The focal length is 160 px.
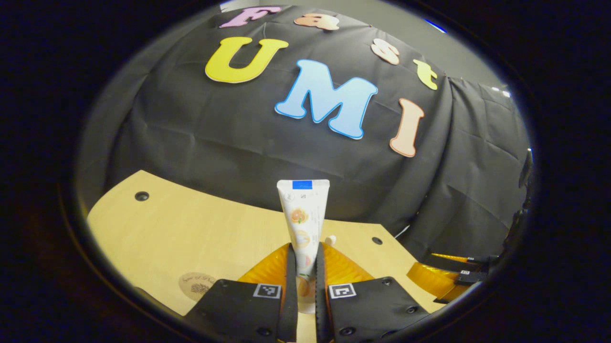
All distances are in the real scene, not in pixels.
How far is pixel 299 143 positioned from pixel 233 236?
48.9 cm

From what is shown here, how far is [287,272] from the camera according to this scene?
8.3 cm

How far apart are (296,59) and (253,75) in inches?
8.81

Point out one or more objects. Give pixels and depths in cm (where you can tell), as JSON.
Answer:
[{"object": "coaster", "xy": [197, 285]}, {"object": "desk", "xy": [191, 238], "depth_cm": 28.8}, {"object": "toothpaste", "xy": [303, 223], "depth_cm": 9.8}]

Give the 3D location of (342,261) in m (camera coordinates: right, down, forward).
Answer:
(0.028, 0.077, 0.097)

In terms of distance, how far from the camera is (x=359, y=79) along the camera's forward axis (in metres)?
0.604

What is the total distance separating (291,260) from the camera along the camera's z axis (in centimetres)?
9.8

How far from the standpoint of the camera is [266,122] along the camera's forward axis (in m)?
0.607

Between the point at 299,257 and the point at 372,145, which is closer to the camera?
the point at 299,257

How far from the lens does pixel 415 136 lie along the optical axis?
731 millimetres

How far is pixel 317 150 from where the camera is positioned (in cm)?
67.7

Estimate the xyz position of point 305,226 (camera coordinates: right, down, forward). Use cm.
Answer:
(0.0, 4.1, 9.9)

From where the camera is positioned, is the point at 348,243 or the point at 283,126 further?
the point at 283,126

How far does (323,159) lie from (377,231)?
50.7cm

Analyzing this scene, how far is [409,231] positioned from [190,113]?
1550 millimetres

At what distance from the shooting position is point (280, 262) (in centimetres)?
9.6

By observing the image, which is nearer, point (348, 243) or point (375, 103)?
point (348, 243)

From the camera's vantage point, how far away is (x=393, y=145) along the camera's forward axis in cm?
72.4
